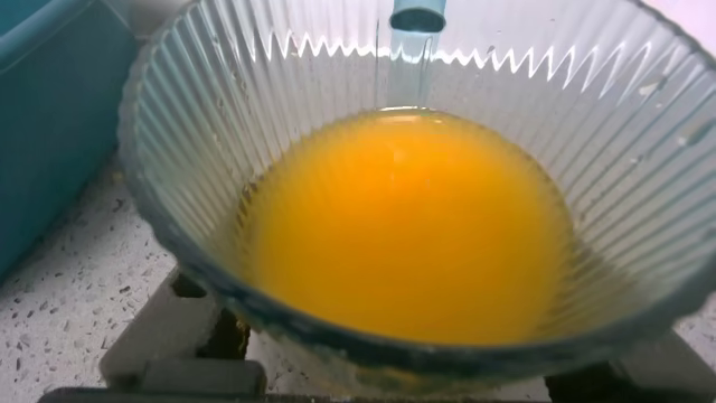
(1) More than 30 cm between the camera and pixel <44, 114>?
a) No b) Yes
Solution: a) No
(2) Distance from camera: which is greater, pixel <20, 188> or pixel <111, 144>?
a) pixel <20, 188> b) pixel <111, 144>
Solution: b) pixel <111, 144>
(3) Pixel <18, 270>: how much farther than pixel <18, 110>?
a) 7 cm b) 2 cm c) 3 cm d) 14 cm
Solution: c) 3 cm
(4) Pixel <79, 41> and pixel <18, 110>: distance?
a) 3 cm b) 6 cm
Solution: a) 3 cm
(5) Which lies at the greater depth: pixel <20, 41> or pixel <79, 41>?
a) pixel <79, 41> b) pixel <20, 41>
Solution: a) pixel <79, 41>
(6) Estimate the true distance between pixel <18, 270> and pixel <20, 188>.
a) 4 cm b) 13 cm c) 7 cm d) 3 cm
Solution: a) 4 cm
(7) Can you measure pixel <20, 41> to pixel <44, 114>?
a) 6 cm b) 9 cm c) 3 cm d) 4 cm
Solution: c) 3 cm
